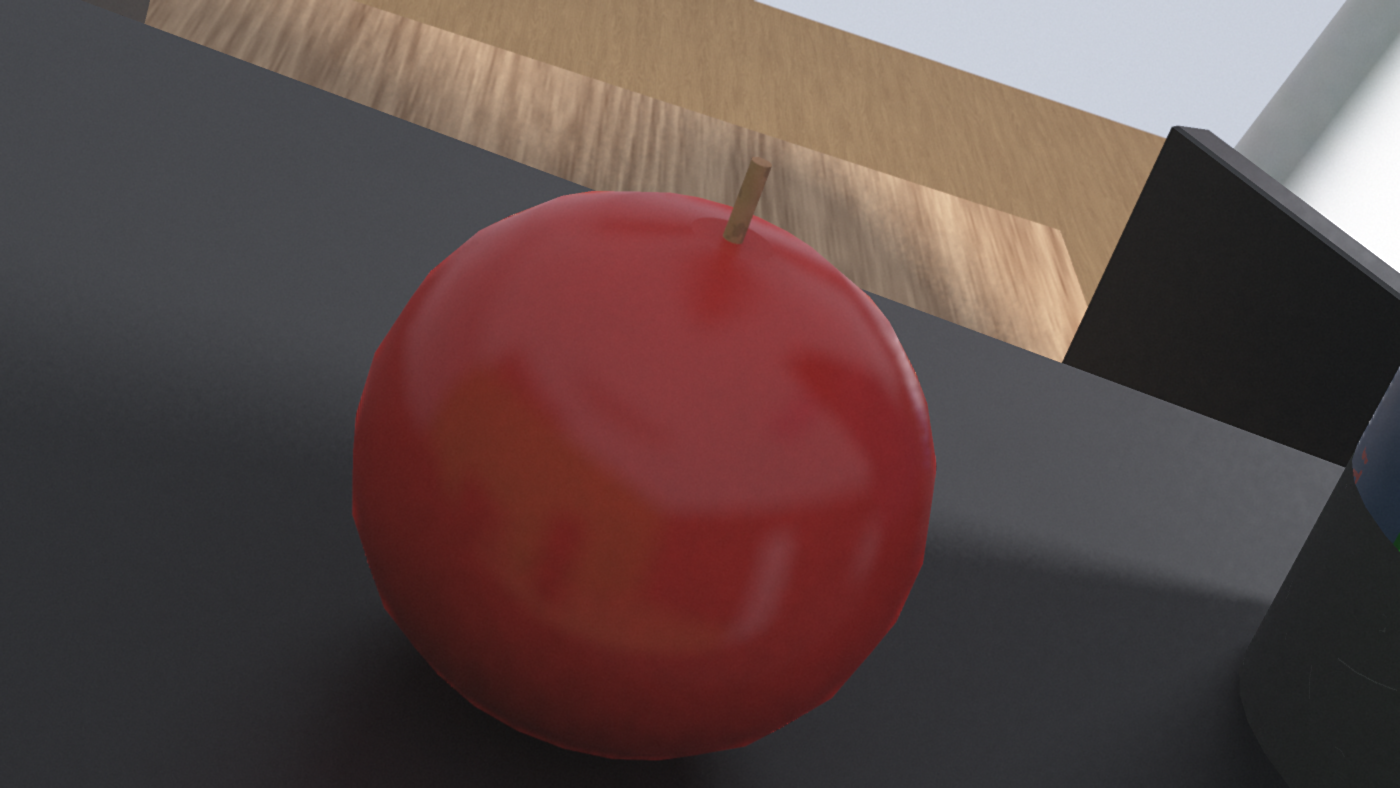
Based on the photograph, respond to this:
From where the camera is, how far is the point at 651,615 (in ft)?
0.807

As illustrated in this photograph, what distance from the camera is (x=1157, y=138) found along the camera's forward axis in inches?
195.21

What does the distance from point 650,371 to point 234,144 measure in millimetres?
181

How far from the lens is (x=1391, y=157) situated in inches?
28.44

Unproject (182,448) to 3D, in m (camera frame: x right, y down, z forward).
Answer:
(-0.071, 0.008, 0.311)

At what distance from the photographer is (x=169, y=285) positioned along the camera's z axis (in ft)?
1.147

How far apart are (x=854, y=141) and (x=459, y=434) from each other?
404.9 centimetres

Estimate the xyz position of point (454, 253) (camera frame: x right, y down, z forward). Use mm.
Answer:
(-30, -17, 273)

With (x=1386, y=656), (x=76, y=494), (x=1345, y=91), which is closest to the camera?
(x=76, y=494)

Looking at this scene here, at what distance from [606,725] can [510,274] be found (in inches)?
2.07

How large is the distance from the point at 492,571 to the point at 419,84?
43.01 inches

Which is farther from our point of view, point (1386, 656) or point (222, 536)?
point (1386, 656)

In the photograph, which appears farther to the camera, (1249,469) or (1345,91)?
(1345,91)

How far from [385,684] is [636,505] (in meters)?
0.054

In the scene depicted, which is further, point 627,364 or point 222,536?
point 222,536

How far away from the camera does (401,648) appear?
0.942ft

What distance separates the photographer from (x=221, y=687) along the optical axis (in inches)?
10.56

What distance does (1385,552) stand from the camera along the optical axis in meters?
0.320

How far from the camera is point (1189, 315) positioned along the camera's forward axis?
0.614m

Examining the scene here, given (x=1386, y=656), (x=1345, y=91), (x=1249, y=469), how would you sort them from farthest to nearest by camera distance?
(x=1345, y=91), (x=1249, y=469), (x=1386, y=656)

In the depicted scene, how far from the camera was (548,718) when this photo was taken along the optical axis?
25.9cm

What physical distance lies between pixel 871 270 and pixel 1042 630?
37.70 inches

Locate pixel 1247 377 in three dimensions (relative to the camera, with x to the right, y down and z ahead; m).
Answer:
(0.145, -0.004, 0.596)
